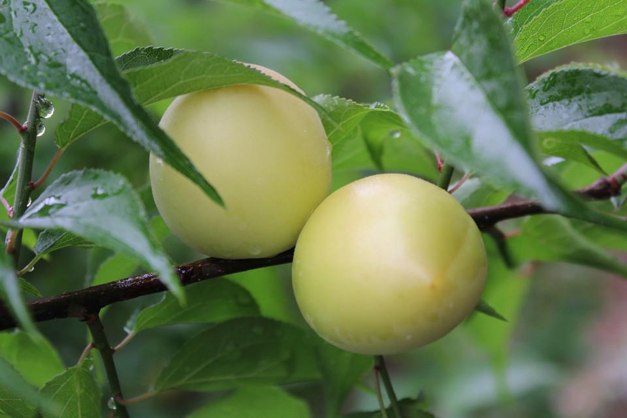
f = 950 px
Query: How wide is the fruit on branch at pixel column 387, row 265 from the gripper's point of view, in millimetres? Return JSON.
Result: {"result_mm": 39}
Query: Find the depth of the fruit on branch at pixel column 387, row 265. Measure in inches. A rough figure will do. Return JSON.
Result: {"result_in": 8}
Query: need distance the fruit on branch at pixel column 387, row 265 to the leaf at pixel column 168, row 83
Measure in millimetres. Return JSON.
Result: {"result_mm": 61}
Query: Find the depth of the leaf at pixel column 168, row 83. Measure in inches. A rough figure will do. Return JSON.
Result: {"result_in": 8}
